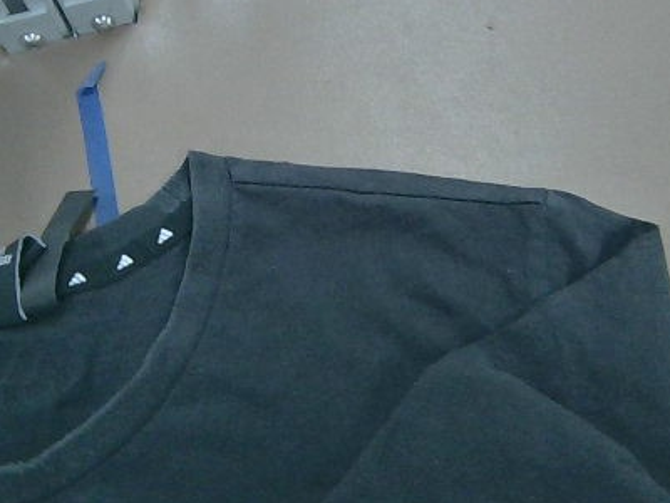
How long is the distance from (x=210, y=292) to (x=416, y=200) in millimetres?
91

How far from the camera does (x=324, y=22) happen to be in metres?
0.357

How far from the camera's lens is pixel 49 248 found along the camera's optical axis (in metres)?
0.309

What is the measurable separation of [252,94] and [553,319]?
161mm

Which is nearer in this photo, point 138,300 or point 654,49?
point 138,300

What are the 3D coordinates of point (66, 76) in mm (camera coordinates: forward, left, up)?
(349, 123, 80)

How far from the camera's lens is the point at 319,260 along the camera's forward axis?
310mm

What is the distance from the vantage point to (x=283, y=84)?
0.346 metres

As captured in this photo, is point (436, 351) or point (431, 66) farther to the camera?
point (431, 66)

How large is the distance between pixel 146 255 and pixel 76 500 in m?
0.094

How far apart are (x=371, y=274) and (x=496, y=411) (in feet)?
0.234

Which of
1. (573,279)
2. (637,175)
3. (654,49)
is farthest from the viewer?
(654,49)

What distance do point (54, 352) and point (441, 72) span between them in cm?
20.1

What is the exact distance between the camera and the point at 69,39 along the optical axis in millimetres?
354

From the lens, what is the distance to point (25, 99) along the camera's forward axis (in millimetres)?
346

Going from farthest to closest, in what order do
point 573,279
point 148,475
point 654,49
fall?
point 654,49
point 573,279
point 148,475

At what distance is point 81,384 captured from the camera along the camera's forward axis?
29.6cm

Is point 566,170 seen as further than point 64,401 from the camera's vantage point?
Yes

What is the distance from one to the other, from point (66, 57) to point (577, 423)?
0.267 m

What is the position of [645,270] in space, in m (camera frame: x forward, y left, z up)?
(0.298, -0.118, -0.007)

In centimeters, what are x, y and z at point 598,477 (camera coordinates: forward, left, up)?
(26.1, -8.6, -7.4)

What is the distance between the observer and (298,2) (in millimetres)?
361

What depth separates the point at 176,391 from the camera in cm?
29.1
